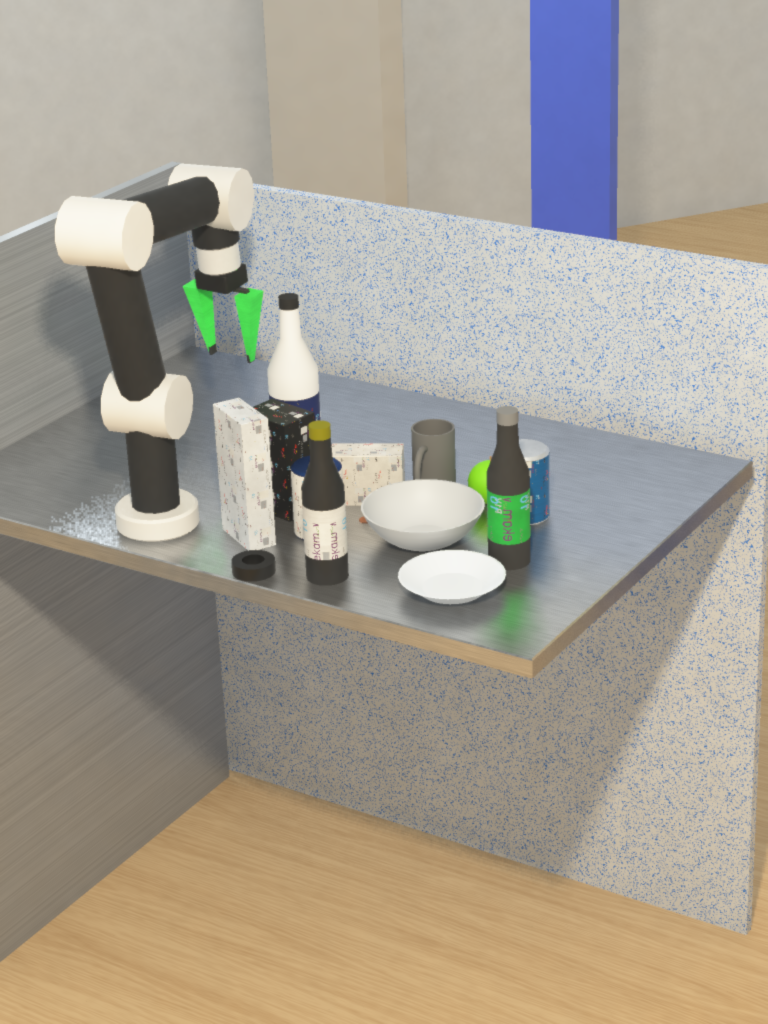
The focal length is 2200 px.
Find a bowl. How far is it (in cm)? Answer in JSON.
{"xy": [423, 513], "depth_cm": 323.5}
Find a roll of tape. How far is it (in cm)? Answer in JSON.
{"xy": [253, 565], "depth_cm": 308.9}
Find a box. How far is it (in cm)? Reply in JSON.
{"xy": [369, 468], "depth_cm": 326.8}
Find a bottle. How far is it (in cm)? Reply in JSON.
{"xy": [508, 495], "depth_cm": 303.9}
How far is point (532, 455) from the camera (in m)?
3.17
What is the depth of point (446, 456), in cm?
327.3
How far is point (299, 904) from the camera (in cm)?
393.0
